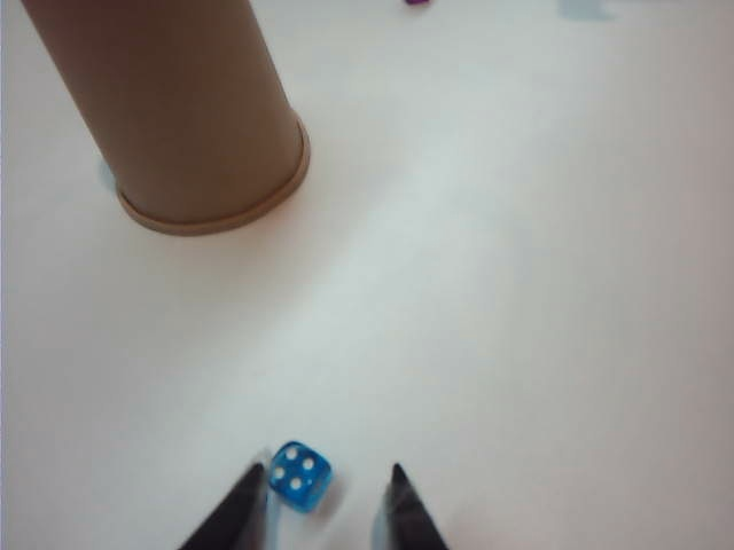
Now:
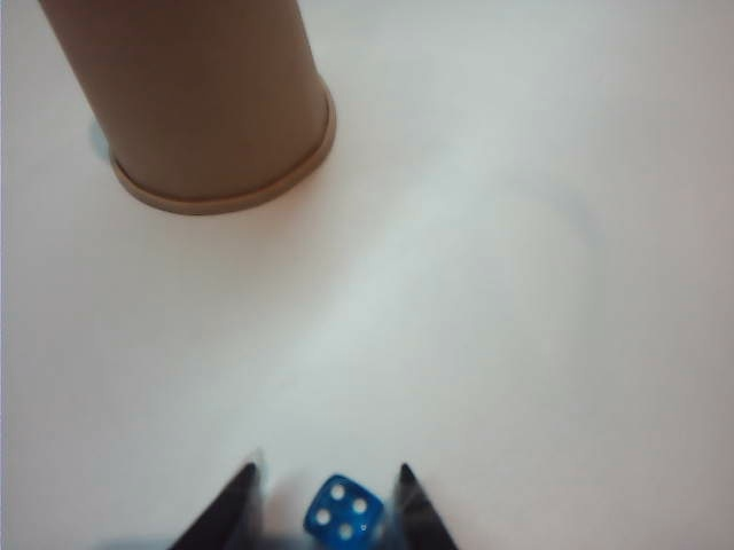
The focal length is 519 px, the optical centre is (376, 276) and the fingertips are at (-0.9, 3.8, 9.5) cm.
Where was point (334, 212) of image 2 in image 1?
[306, 231]
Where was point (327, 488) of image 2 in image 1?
[284, 451]
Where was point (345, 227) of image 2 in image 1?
[315, 244]
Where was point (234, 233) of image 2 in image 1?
[220, 251]
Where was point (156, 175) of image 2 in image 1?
[154, 203]
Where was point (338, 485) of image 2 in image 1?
[294, 449]
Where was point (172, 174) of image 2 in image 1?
[167, 202]
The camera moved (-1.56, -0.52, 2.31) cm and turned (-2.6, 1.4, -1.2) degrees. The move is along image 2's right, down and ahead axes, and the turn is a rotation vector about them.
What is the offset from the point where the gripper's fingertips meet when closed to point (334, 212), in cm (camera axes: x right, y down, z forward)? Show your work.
In image 1: (306, 231)
Lens distortion: small
Corrected for the turn = (306, 231) rotated by (2.6, -1.4, 1.2) degrees = (294, 205)
Parallax in x = 294 − 334 = -40 px
Pixels from centre = 294 − 376 = -82 px
Depth = (focal length × move right − pixels from centre × move ahead) ÷ parallax = (519 × (-1.56) − (-82) × 2.31) ÷ (-40) = (-809.64 − (-189.42)) ÷ (-40) = -620.22 ÷ (-40) = 15.5 cm
Right of the camera = (x − centre x) × depth ÷ focal length = (334 − 376) × 15.5 ÷ 519 = -1.3 cm
Down from the camera = (y − centre y) × depth ÷ focal length = (212 − 276) × 15.5 ÷ 519 = -1.9 cm
Offset = (right, down, depth) − fingertips = (-1.3, -1.9, 15.5) − (-0.9, 3.8, 9.5) = (-0.4, -5.7, 6.0) cm
Between the fingers? no
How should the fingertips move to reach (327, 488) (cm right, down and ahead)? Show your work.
In image 1: (284, 451)
Lens distortion: small
Corrected for the turn = (284, 451) rotated by (2.6, -1.4, 1.2) degrees = (269, 424)
Parallax in y = 424 − 488 = -64 px
Pixels from centre = 424 − 276 = 148 px
Depth = (focal length × move down − pixels from centre × move ahead) ÷ parallax = (519 × (-0.52) − 148 × 2.31) ÷ (-64) = (-269.88 − 341.88) ÷ (-64) = -611.76 ÷ (-64) = 9.6 cm
Right of the camera = (x − centre x) × depth ÷ focal length = (327 − 376) × 9.6 ÷ 519 = -0.9 cm
Down from the camera = (y − centre y) × depth ÷ focal length = (488 − 276) × 9.6 ÷ 519 = 3.9 cm
Offset = (right, down, depth) − fingertips = (-0.9, 3.9, 9.6) − (-0.9, 3.8, 9.5) = (0.0, 0.1, 0.1) cm
Between the fingers? yes
